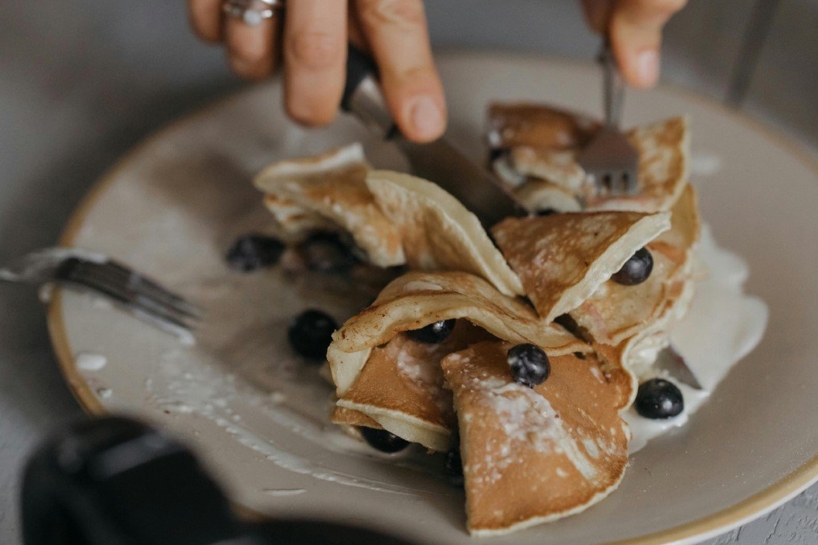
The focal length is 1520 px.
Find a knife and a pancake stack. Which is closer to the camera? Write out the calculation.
Knife: at (382, 124), depth ≈ 52.1 cm
Pancake stack: at (507, 304), depth ≈ 44.0 cm
Comparison: 44.0 < 52.1
Answer: pancake stack
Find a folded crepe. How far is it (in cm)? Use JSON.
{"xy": [414, 364], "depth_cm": 43.8}
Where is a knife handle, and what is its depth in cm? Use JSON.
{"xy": [356, 68], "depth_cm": 52.1}
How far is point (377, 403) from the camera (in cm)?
42.3
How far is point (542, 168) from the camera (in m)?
0.502
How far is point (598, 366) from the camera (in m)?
0.437
